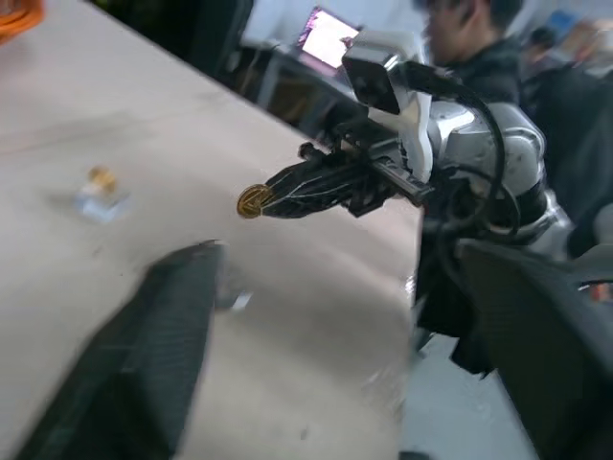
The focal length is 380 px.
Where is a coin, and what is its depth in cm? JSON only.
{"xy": [251, 201], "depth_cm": 27.6}
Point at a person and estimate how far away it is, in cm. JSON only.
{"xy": [478, 48], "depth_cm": 92.4}
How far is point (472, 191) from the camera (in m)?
0.355
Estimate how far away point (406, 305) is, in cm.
40.6
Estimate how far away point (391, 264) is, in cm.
46.1
